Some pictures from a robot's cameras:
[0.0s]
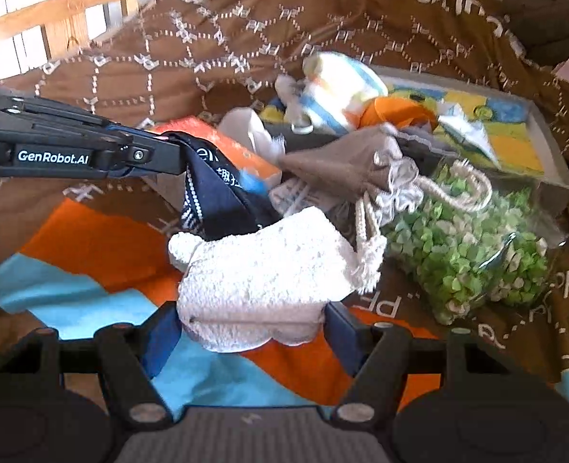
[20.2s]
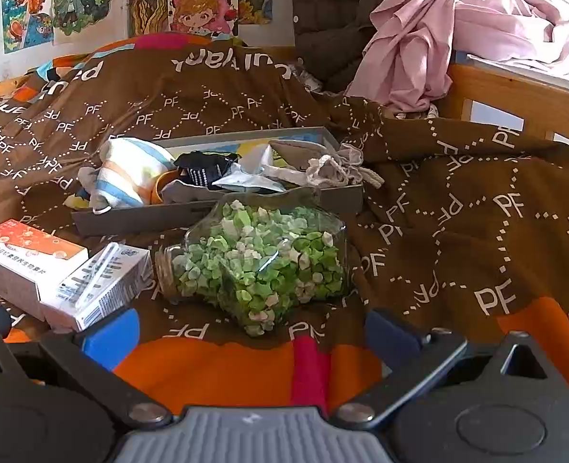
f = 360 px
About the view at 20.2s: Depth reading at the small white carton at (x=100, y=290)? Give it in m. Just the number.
0.272

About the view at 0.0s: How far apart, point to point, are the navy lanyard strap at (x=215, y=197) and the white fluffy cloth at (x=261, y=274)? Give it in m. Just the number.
0.071

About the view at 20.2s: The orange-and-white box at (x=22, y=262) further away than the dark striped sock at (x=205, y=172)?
no

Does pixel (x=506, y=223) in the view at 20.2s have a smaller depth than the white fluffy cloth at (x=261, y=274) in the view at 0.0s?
no

